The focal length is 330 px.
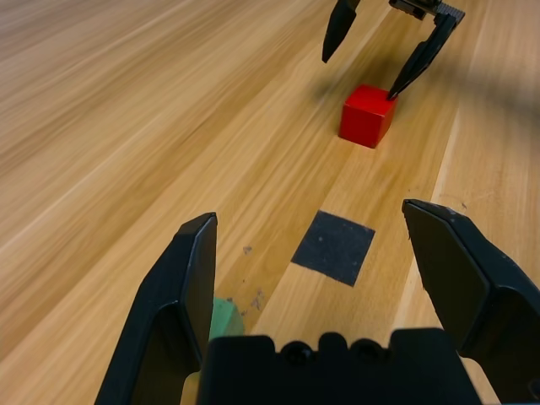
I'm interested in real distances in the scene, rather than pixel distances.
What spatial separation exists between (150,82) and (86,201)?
19.4 cm

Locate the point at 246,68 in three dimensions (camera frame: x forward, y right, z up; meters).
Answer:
(0.441, -0.031, 0.180)

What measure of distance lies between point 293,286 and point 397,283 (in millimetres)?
75

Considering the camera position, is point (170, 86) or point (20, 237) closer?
point (20, 237)

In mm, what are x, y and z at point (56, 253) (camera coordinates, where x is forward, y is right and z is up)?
(274, -177, -41)

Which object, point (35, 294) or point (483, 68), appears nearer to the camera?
point (35, 294)

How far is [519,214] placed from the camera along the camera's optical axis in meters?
0.267

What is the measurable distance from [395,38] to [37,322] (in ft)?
1.708

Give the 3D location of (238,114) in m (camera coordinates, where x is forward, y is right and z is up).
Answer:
(0.383, -0.036, 0.103)

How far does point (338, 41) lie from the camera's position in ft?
1.060

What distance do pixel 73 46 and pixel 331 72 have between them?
38.4 cm

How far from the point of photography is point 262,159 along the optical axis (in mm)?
335

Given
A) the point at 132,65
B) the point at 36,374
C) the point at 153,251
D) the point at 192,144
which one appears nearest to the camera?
the point at 36,374

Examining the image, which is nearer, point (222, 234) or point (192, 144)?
point (222, 234)

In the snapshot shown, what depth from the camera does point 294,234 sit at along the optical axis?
0.274m

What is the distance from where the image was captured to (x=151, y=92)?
1.359 feet

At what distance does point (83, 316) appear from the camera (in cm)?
23.8

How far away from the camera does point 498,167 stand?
30.1 centimetres

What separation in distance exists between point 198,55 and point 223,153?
0.207 metres

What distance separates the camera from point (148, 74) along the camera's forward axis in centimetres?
43.8

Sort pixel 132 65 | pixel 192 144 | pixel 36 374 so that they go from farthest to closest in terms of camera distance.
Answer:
pixel 132 65 → pixel 192 144 → pixel 36 374

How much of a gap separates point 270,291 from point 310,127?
0.191 m

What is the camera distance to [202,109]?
15.44 inches
